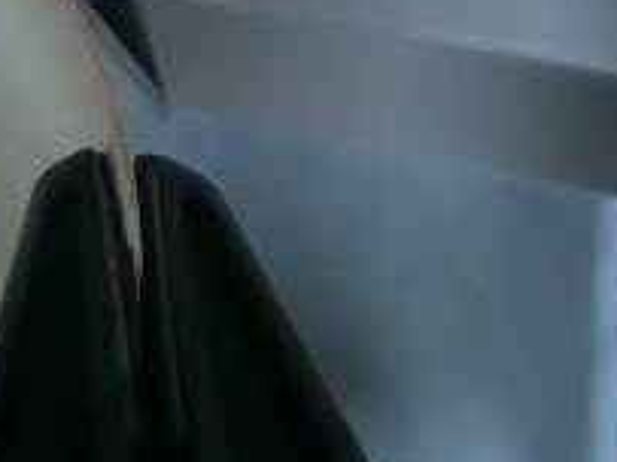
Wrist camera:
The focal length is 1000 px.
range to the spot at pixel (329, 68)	85.9 centimeters
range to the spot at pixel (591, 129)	83.2 centimeters
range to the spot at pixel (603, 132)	83.0 centimeters
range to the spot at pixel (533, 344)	90.5 centimeters
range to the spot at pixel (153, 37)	86.2 centimeters
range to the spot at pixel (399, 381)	92.2 centimeters
